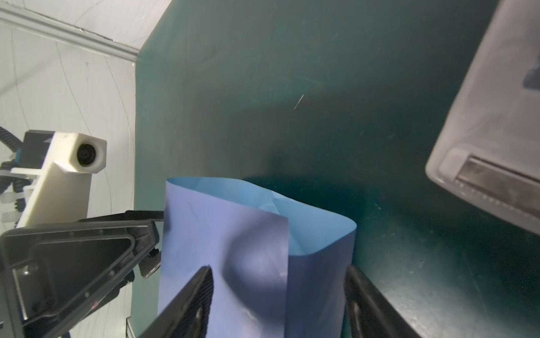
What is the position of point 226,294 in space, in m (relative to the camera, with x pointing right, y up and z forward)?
(-0.021, -0.057, 0.102)

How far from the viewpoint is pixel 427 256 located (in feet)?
0.35

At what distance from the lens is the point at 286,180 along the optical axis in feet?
0.58

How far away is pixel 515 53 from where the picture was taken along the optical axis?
5.9 cm

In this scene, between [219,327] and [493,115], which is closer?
[493,115]

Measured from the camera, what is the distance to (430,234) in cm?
10.5

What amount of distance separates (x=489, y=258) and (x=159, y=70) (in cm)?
54.3

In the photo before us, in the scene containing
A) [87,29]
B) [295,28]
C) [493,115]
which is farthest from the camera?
[87,29]

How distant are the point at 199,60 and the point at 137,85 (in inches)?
15.42

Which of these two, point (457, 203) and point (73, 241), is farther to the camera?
point (73, 241)

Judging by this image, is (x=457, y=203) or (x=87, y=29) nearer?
(x=457, y=203)

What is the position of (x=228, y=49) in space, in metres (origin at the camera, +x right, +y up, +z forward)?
(-0.051, 0.138, 0.246)

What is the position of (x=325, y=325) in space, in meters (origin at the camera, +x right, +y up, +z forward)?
(0.028, -0.074, 0.104)

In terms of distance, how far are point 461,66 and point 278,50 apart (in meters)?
0.14

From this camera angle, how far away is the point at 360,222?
13.1 centimetres

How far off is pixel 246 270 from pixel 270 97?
0.15m

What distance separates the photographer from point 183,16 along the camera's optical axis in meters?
0.35

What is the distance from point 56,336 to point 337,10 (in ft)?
0.86

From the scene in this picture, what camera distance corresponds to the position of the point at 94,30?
0.52 m

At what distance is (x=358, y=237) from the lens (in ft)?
0.43

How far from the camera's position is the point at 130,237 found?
0.461 ft

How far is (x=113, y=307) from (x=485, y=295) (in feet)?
2.61

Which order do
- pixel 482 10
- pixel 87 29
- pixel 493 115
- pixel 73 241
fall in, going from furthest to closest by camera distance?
pixel 87 29 > pixel 73 241 > pixel 482 10 > pixel 493 115
